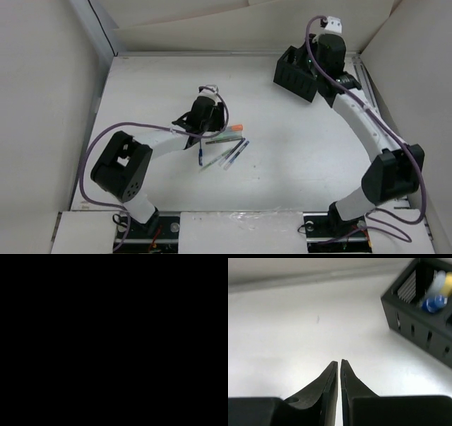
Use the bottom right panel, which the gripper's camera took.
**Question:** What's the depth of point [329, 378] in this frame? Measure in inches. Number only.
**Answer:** 4.1

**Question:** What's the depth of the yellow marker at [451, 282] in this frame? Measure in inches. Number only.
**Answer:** 10.4

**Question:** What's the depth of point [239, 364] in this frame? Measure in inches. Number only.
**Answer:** 21.0

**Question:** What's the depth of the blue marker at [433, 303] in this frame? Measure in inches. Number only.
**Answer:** 10.1

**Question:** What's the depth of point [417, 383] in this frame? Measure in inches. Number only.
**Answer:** 13.9

